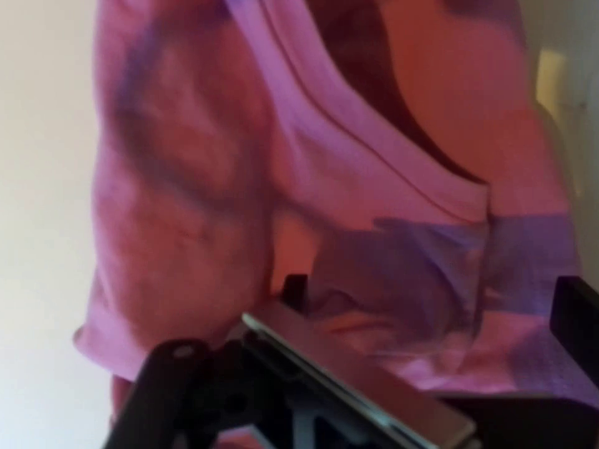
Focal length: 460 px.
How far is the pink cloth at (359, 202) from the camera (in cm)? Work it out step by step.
Actual span ≈ 15.5 cm
Edges: (93, 208), (566, 198)
Apparent span = √((566 − 93)² + (208 − 198)²) = 473 px
Depth = focal length × actual span / apparent span = 460 × 15.5 / 473 = 15.1 cm
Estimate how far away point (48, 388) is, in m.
0.24
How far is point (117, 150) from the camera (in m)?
0.14
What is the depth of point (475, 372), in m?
0.17
